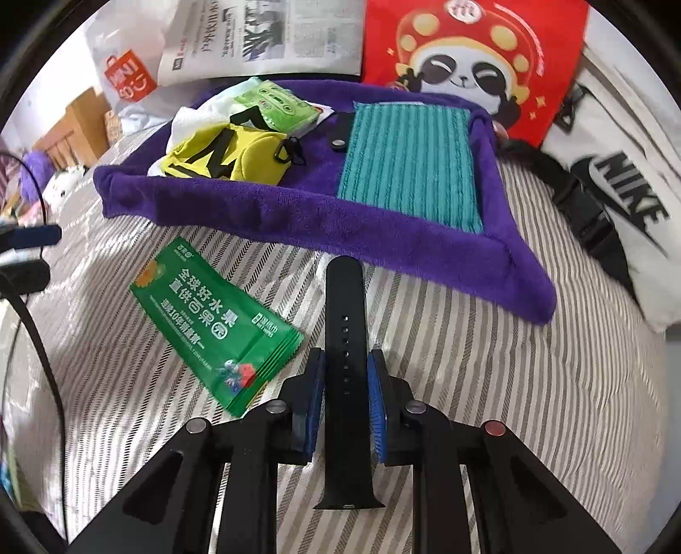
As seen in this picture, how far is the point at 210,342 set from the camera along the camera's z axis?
0.127 metres

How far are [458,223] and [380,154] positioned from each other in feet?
0.227

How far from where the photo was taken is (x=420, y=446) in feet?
0.209

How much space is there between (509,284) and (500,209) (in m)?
0.045

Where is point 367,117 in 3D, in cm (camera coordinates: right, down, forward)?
(1.6, -12.9, 16.6)

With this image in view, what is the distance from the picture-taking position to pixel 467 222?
5.24 inches

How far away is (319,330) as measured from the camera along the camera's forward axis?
13.4 centimetres

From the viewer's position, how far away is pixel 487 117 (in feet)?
0.643

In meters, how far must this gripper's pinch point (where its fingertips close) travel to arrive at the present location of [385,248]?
0.063

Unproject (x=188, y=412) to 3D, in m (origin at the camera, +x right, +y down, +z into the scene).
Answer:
(-0.083, 0.065, 0.110)

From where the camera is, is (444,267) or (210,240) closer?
(444,267)

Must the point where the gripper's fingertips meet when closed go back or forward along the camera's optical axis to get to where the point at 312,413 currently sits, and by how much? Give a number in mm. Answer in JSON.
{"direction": "back", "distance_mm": 49}

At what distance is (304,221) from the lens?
0.461ft

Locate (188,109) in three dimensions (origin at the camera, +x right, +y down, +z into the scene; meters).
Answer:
(-0.156, -0.178, 0.178)

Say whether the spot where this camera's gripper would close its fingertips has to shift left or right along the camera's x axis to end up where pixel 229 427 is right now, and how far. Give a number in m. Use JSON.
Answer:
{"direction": "left", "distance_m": 0.040}

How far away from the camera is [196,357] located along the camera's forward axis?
0.123m

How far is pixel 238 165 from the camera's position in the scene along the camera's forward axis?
0.482 feet

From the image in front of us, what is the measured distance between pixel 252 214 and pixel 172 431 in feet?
0.441

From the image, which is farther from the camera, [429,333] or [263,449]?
[429,333]

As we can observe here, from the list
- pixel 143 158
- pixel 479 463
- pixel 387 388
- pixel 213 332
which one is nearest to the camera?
pixel 479 463

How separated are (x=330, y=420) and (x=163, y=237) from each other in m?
0.178

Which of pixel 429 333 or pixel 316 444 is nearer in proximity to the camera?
pixel 316 444

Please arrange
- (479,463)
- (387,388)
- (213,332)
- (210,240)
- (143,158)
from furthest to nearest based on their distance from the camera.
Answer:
1. (143,158)
2. (210,240)
3. (213,332)
4. (387,388)
5. (479,463)

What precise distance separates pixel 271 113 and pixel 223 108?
5.6 cm

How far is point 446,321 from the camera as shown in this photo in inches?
5.38

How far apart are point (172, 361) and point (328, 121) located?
0.257 m

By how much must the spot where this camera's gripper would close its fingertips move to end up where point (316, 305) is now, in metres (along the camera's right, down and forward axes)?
(-0.017, -0.028, 0.012)
